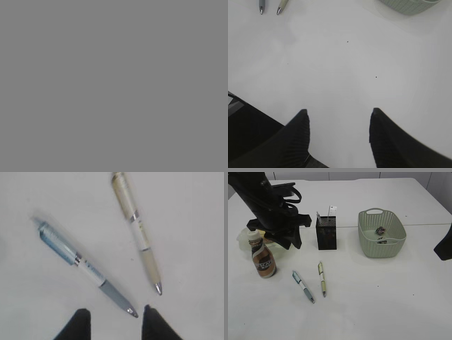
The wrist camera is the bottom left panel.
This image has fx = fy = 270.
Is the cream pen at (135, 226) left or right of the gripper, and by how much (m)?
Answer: right 0.020 metres
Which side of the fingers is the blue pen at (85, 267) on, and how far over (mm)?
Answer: left 31 millimetres
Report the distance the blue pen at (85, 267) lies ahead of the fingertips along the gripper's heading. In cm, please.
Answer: about 14.7 centimetres
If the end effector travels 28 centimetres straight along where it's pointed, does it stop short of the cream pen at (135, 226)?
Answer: nope
